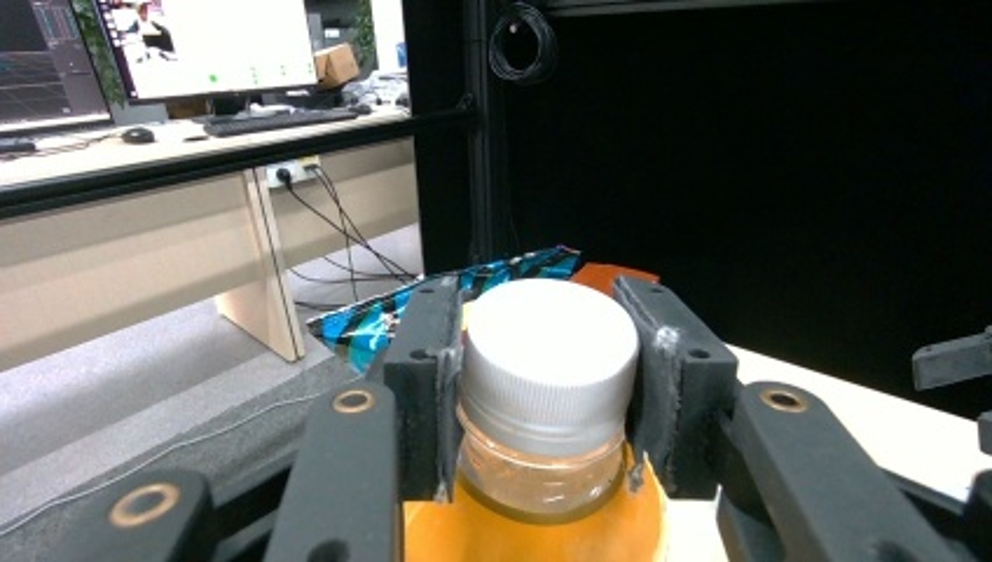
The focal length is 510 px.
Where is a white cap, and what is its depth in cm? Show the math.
Location: (546, 382)
Edge pixels: (465, 356), (632, 379)
Apparent size = √((632 - 465)² + (379 - 356)²) = 169 px
Actual size ≈ 2.7 cm
Distance from the camera = focal length · actual size / apparent size = 510 · 2.7 / 169 = 8.1 cm
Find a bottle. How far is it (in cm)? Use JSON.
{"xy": [546, 506], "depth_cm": 8.3}
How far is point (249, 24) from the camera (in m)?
1.59
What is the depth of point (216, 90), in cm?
157.1
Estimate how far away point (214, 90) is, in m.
1.57
